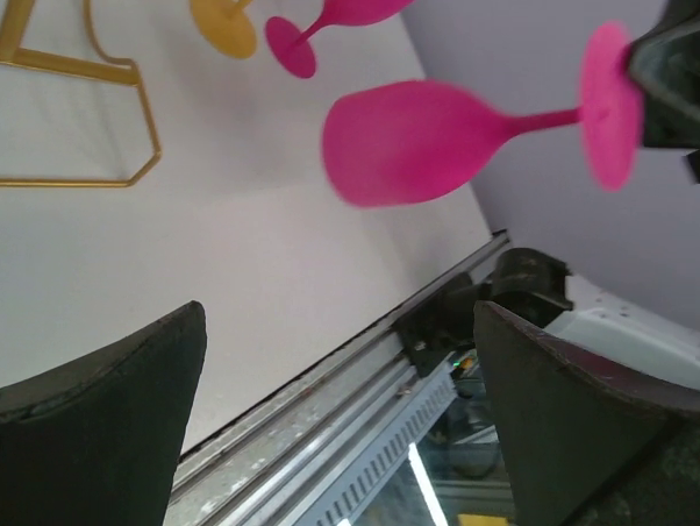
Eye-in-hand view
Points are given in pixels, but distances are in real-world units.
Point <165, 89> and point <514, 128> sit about 11 inches from each other.
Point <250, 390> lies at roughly 14 inches from the camera.
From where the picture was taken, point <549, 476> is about 4 inches away.
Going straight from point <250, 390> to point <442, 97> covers 10 inches.
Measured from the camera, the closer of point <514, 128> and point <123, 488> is point <123, 488>.
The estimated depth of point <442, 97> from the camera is 10 inches.
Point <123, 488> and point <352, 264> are 15 inches apart.
